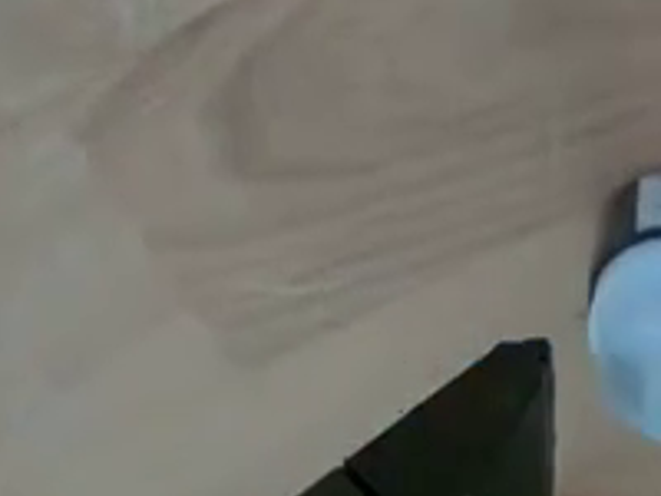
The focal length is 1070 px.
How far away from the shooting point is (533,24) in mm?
135

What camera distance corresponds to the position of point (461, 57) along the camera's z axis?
140mm

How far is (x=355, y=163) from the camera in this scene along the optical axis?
15.0 centimetres

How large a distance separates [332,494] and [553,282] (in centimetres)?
8.0

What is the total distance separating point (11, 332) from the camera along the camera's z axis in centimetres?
17.6

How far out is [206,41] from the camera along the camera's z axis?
148 mm

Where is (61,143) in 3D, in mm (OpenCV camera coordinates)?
(-35, -15, 160)

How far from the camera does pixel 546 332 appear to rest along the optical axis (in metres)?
0.152

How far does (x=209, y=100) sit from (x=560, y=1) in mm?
49

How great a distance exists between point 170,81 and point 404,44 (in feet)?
0.106

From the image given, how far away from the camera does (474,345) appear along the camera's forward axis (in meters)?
0.156

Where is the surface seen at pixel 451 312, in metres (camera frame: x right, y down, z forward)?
(0.017, 0.009, 0.155)

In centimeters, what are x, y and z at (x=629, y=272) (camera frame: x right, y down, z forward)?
(3.1, 0.3, 11.0)

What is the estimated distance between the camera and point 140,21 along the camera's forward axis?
5.87 inches

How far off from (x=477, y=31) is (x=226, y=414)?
0.071 metres

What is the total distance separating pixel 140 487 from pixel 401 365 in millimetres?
48

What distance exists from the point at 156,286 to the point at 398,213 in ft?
0.123

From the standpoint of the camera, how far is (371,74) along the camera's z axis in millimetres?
144
